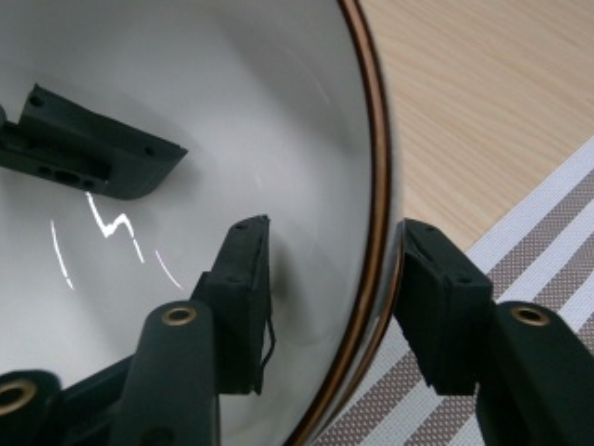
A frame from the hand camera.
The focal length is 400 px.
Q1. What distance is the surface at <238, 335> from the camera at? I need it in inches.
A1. About 2.7 inches.

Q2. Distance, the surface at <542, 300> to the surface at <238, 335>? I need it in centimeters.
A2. About 18.2 centimeters.

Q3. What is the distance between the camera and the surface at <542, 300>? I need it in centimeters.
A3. About 19.5 centimeters.

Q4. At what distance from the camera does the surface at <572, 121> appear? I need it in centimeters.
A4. About 26.6 centimeters.

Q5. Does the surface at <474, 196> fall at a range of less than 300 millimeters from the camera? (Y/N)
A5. Y.

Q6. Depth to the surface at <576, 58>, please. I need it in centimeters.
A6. About 30.6 centimeters.

